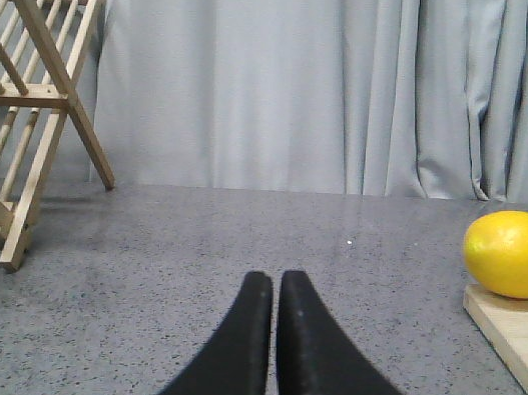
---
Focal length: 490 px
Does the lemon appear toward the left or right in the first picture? right
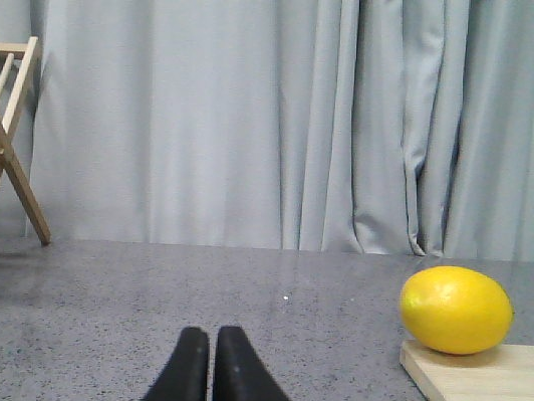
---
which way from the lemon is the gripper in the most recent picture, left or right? left
